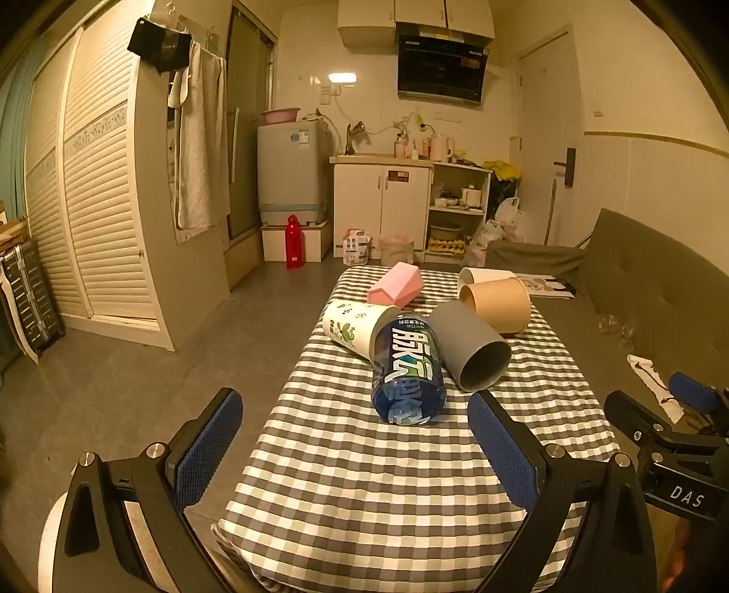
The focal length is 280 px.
(1) Work out how far the surface at <474, 386> is from the surface at <538, 197>. Answer in cm. Roughly is fine. Tell me briefly.
Solution: roughly 199cm
(2) Find the distance between the surface at <150, 357> and the surface at <291, 305>. Answer in cm. Roughly is fine. Tell me briefly.
Solution: About 80cm apart.
(3) Estimate the camera's range to the surface at <150, 357>. Answer in cm. Roughly is fine. Tell me briefly.
Solution: 104cm from the camera.
(4) What distance separates the surface at <474, 386> from the camera? Answer in cm. Roughly is fine. Answer in a sentence.
Solution: It's 29cm away.
(5) I want to know how far the surface at <451, 200> is from the camera. Answer in cm. Roughly is fine. Tell me briefly.
Solution: Estimated at 204cm.
